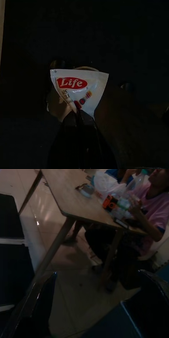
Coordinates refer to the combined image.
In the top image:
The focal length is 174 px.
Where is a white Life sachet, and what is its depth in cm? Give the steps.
Location: (78, 91)
Opposite edges: (50, 76), (101, 96)
Apparent size = sqrt((101 - 50)**2 + (96 - 76)**2) = 55 px
True size ~ 3.9 cm
Depth = focal length * true size / apparent size = 174 * 3.9 / 55 = 12.3 cm
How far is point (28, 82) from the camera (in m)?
0.57
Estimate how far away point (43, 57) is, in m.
0.56
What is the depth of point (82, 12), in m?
0.55
